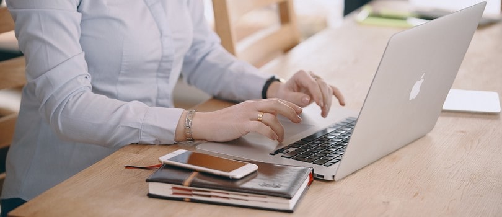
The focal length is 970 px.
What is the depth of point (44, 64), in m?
1.408
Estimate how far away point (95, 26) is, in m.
1.509
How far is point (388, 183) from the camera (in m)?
1.312
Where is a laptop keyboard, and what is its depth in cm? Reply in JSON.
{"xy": [320, 145], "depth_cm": 142.9}
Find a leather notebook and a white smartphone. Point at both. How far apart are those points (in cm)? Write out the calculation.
Leather notebook: at (234, 190), depth ≈ 122.5 cm
White smartphone: at (208, 164), depth ≈ 127.0 cm
Gap in the image plane ≈ 4.6 cm
Depth gap = 127.0 − 122.5 = 4.5 cm
Straight-line distance = √(gap in the image plane² + depth gap²) = √(4.6² + 4.5²) = 6.4 cm
